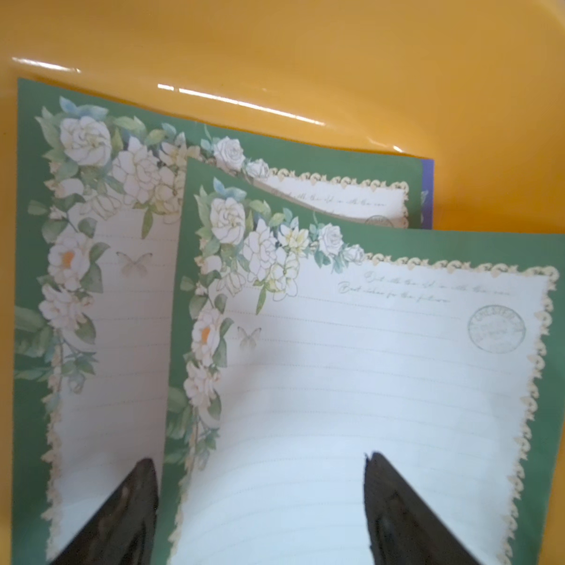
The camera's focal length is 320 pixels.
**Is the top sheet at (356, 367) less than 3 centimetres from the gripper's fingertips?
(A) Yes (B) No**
B

